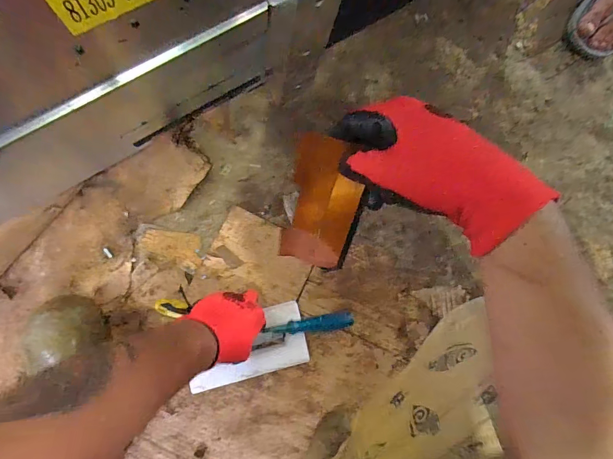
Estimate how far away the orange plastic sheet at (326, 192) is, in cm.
33.6
